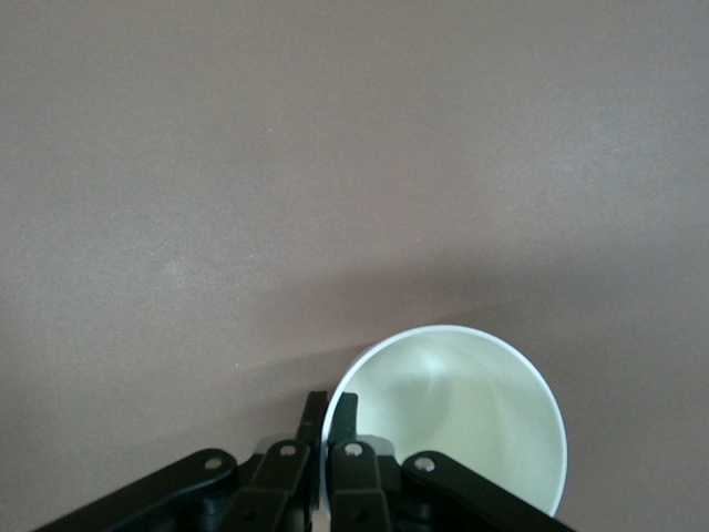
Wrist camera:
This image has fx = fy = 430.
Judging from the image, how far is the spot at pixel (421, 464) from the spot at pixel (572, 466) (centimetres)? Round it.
approximately 15 centimetres

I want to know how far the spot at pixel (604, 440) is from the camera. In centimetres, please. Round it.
approximately 22 centimetres

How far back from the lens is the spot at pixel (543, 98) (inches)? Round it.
approximately 9 inches

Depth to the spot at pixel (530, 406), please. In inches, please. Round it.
approximately 6 inches

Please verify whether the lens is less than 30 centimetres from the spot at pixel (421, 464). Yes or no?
yes

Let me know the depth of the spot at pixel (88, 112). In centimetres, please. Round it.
approximately 20 centimetres

